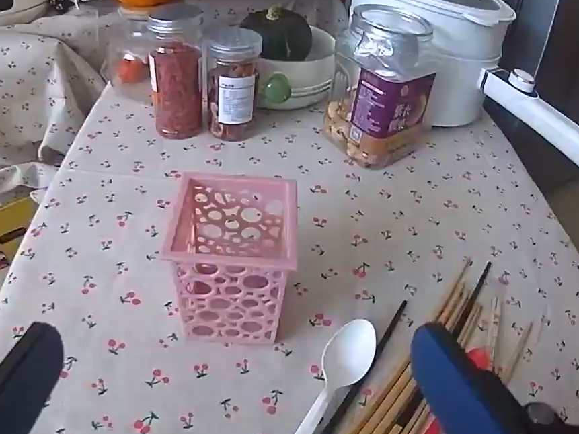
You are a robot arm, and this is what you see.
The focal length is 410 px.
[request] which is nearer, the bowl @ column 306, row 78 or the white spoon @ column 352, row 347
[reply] white spoon
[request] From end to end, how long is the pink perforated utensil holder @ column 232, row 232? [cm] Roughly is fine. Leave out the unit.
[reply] 12
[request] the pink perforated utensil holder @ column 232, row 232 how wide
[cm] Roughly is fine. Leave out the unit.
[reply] 7
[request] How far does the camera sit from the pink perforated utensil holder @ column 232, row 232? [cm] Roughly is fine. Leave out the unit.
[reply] 31
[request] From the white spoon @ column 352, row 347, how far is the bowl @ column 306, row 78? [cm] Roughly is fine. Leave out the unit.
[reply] 32
